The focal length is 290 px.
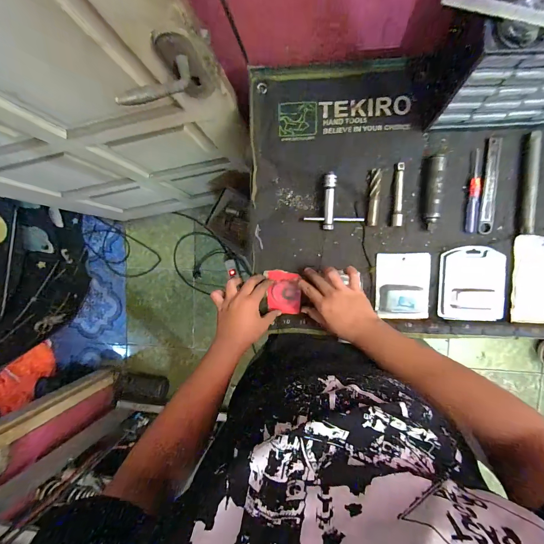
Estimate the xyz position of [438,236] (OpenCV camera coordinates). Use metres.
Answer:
(0.326, -0.067, 0.564)

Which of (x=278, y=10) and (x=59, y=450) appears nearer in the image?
(x=278, y=10)

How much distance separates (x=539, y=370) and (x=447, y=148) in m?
1.204

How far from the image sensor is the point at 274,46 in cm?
56.9

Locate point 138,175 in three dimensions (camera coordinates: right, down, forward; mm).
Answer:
(-401, -291, 933)

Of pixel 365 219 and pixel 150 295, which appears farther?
pixel 150 295

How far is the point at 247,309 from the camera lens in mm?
549

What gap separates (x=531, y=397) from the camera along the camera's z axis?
3.895ft

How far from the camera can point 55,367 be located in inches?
58.99

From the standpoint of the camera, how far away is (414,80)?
0.548 metres

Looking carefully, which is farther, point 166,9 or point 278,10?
point 278,10

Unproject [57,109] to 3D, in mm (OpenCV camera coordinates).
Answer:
(-398, -301, 588)

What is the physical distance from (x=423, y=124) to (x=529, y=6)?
221 mm

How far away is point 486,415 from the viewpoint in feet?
0.999

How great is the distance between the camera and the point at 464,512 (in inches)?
7.35

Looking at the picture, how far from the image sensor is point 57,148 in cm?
70.2

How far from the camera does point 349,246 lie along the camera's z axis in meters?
0.593

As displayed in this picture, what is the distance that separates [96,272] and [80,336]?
1.091 ft

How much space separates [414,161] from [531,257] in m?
0.279

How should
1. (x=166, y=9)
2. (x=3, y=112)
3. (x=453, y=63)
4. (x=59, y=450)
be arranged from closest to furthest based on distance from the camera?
1. (x=166, y=9)
2. (x=453, y=63)
3. (x=3, y=112)
4. (x=59, y=450)

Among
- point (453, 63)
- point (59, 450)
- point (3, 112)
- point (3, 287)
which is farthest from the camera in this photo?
point (3, 287)

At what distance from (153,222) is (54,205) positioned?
40.0 centimetres

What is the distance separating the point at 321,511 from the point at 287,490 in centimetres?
2.9
